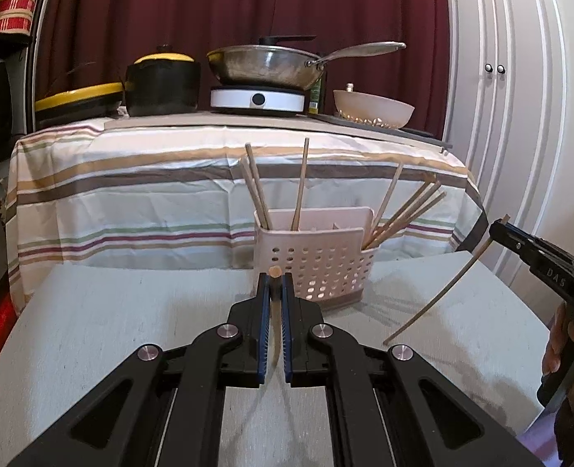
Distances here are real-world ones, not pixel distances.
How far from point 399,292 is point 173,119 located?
23.09 inches

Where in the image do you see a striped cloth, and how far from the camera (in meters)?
(151, 191), 0.456 meters

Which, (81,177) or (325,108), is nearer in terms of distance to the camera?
(81,177)

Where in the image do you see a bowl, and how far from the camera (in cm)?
(373,110), 55.3 cm

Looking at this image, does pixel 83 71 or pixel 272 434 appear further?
pixel 83 71

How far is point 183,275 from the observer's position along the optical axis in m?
0.423

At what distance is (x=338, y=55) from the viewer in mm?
465

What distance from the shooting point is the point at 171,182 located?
1.494 ft

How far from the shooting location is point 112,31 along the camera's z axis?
0.579 meters

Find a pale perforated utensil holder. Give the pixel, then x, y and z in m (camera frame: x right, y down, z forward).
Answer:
(319, 263), at (0.044, 0.041, 0.344)

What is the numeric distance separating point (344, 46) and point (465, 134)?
25.97 inches

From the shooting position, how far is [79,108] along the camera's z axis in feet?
1.408

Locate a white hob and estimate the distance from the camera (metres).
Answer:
(234, 99), 0.530 metres

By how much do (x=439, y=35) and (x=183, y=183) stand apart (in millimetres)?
1149

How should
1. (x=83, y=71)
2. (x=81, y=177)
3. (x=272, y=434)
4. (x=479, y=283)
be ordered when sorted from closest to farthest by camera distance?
(x=272, y=434)
(x=81, y=177)
(x=479, y=283)
(x=83, y=71)

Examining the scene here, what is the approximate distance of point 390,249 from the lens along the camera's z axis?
2.079 feet

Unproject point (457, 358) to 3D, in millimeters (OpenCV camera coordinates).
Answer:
(269, 200, 301)

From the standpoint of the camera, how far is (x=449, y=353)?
1.018 feet

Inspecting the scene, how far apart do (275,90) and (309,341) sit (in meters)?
0.578

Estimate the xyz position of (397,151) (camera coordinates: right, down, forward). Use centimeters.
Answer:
(25.9, -18.6, 53.3)

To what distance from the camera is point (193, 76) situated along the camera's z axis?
555 mm

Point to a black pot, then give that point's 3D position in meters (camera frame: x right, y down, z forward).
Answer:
(163, 85), at (-0.306, -0.364, 0.502)
